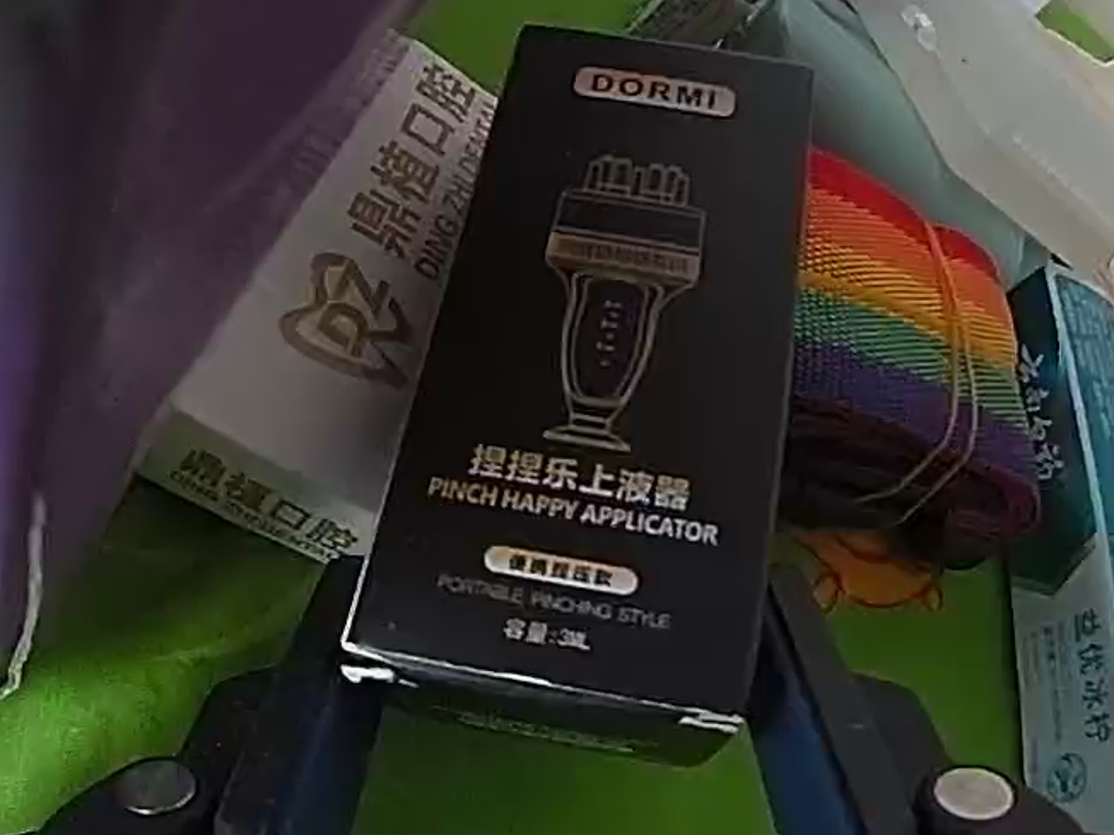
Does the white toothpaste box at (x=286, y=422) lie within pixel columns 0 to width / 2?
yes
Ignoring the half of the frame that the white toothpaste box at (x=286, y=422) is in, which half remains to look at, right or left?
right
